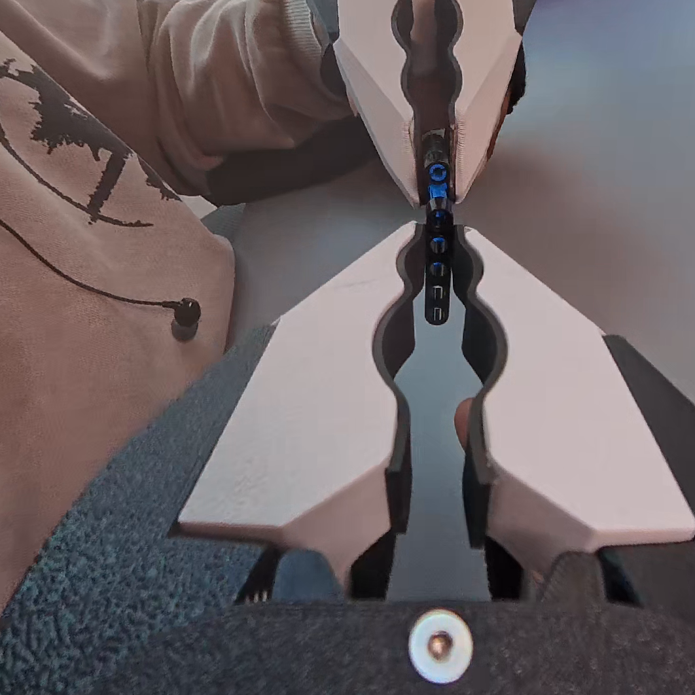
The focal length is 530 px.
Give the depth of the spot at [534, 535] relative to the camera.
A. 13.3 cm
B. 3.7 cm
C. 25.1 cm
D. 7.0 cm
D.
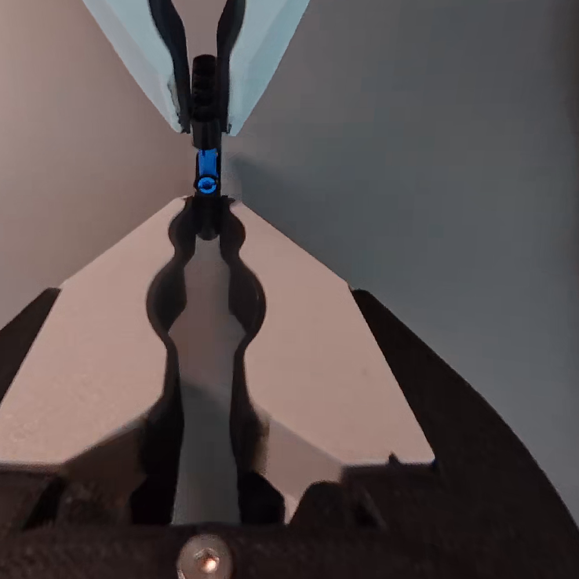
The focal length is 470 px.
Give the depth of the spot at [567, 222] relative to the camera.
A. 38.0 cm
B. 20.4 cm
B.
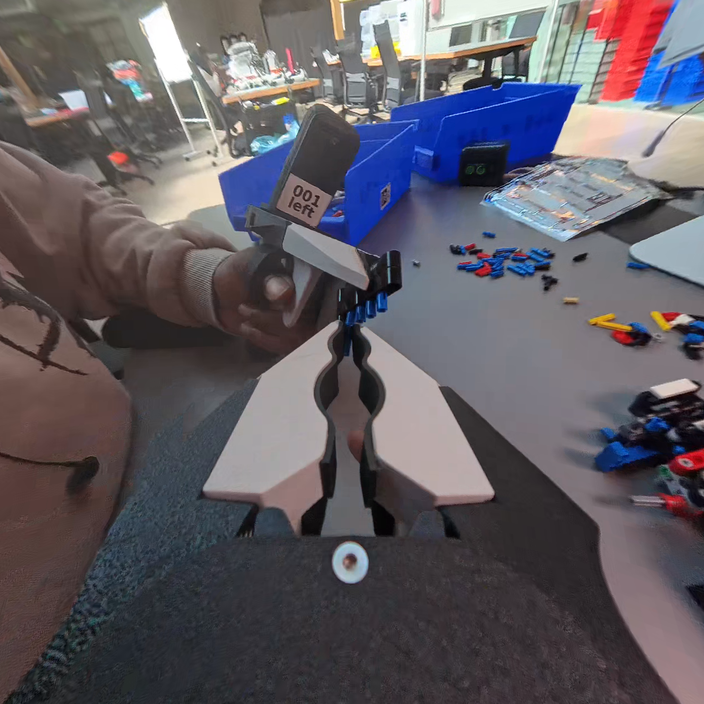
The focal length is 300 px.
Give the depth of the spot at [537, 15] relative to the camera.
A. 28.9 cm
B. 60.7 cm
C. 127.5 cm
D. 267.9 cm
D.
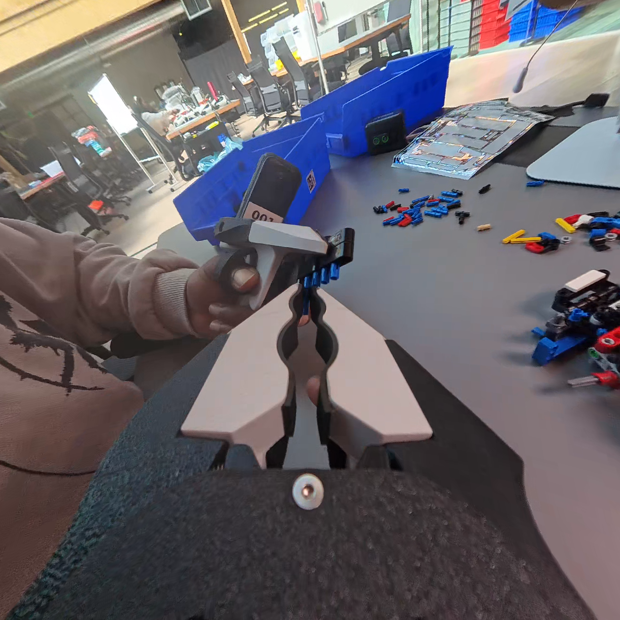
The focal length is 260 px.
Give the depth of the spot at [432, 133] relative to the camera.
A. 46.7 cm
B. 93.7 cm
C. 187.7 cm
A.
